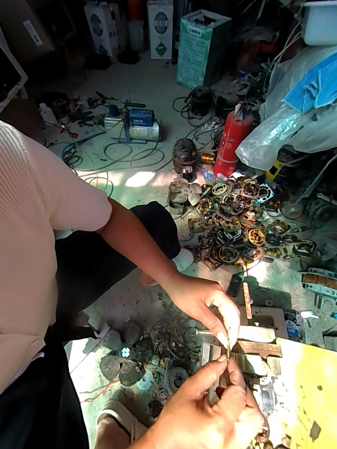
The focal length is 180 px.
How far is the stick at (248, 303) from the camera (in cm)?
36.1
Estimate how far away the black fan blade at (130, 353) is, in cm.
70.1
